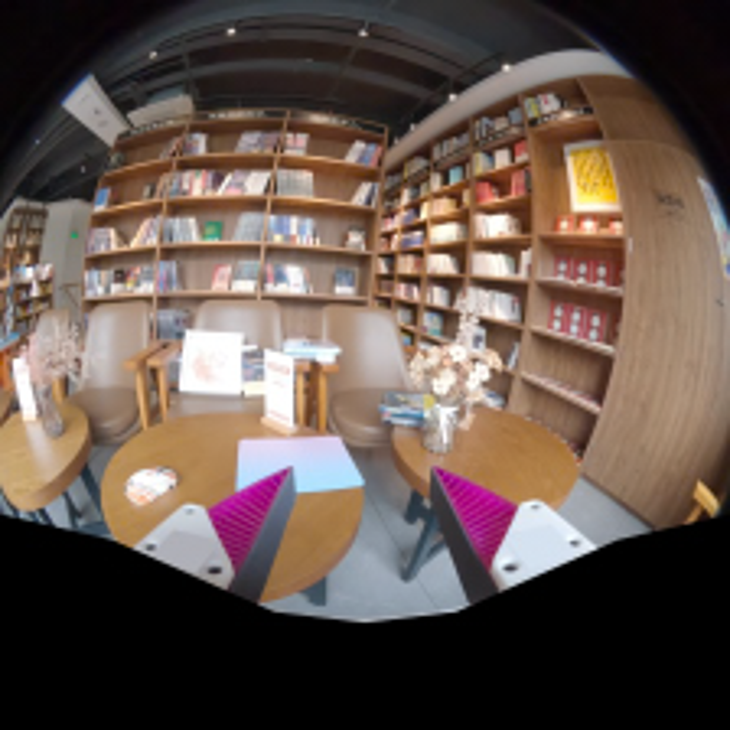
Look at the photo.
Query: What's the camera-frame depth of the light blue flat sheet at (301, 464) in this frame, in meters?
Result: About 0.594 m
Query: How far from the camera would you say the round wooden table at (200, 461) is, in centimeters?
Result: About 53.2 cm
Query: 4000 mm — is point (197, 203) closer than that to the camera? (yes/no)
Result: Yes
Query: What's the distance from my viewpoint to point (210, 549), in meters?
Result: About 0.069 m
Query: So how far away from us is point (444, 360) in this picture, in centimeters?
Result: About 61.9 cm
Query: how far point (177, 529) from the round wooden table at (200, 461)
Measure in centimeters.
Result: About 56.8 cm
